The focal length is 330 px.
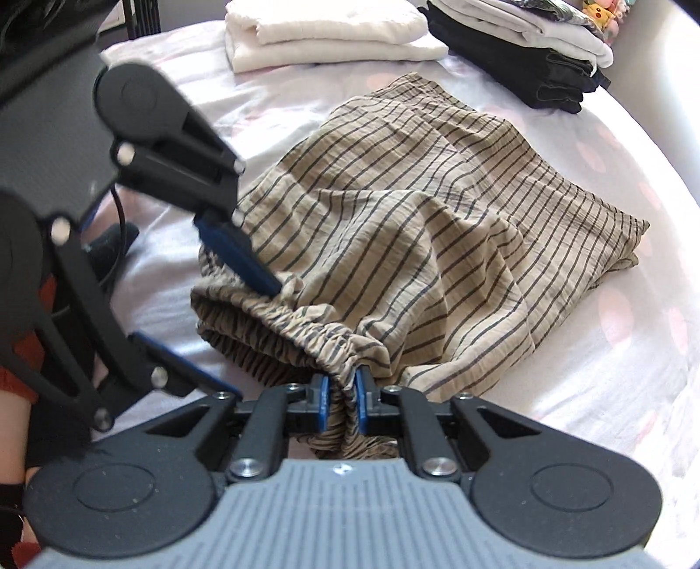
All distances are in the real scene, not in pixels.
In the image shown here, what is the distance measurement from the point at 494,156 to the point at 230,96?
0.999 ft

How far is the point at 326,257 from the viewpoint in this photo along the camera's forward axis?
206 mm

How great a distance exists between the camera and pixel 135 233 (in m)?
0.231

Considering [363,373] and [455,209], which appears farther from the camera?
[455,209]

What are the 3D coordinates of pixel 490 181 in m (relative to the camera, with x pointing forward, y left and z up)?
(0.288, -0.143, 0.111)

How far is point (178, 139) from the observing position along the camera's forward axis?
0.374ft

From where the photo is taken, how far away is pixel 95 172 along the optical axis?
0.281 feet

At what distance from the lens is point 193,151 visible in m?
0.122

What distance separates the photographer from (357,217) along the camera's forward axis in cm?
21.3

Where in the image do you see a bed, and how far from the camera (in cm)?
(612, 306), 26.3 cm

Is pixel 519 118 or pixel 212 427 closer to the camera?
pixel 212 427

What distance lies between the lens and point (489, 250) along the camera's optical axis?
0.711 feet

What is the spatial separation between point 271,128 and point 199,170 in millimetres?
198

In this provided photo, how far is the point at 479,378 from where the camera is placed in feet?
0.584

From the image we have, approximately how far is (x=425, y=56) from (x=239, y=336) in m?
0.487

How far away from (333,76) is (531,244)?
31.4cm

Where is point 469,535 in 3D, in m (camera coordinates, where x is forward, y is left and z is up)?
(0.035, -0.018, -0.034)

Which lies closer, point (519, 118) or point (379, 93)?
point (379, 93)
